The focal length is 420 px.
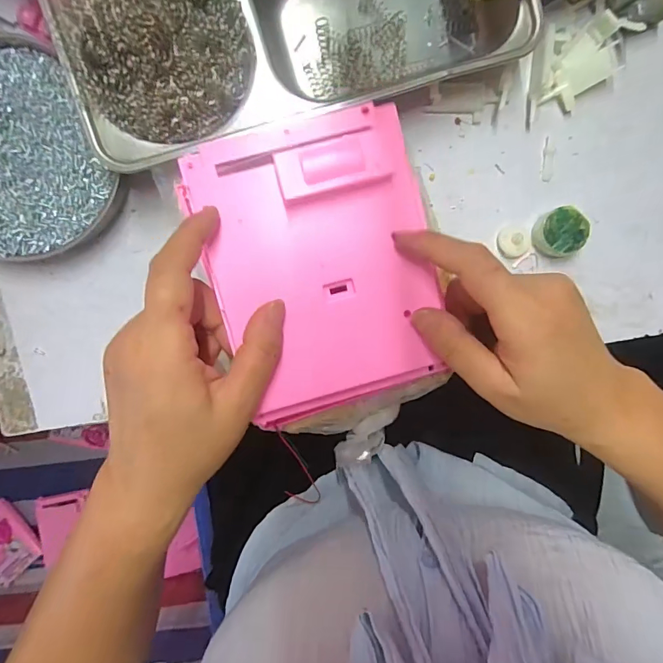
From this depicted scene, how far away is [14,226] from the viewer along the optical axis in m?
0.28

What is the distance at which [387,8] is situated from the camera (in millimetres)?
284

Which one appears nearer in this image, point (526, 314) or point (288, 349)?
point (526, 314)

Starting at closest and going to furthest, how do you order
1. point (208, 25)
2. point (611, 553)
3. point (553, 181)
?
point (611, 553) < point (208, 25) < point (553, 181)

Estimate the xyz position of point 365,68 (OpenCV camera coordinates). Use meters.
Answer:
(0.023, -0.179, 0.289)

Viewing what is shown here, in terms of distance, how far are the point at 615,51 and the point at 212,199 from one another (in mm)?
299

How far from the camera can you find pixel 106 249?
305mm

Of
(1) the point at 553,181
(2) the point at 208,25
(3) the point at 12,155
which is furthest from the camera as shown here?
(1) the point at 553,181

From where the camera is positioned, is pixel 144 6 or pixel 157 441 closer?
pixel 157 441

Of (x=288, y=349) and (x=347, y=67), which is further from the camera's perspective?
(x=347, y=67)

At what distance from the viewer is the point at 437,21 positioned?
11.35 inches

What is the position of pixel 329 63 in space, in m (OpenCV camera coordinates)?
(-0.001, -0.182, 0.288)

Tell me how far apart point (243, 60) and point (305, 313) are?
158 mm

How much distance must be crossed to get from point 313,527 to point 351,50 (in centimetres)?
33.9

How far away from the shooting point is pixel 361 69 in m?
0.29

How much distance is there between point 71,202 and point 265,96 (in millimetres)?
146

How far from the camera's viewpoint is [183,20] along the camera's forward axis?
24.3 centimetres

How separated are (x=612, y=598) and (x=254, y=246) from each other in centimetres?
24.6

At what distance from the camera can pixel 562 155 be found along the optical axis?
0.30 meters

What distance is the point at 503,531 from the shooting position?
24.1cm

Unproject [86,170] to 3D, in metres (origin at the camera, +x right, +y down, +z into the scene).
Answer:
(-0.161, -0.106, 0.279)

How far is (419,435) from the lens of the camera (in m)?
0.35

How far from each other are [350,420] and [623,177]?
0.27 meters
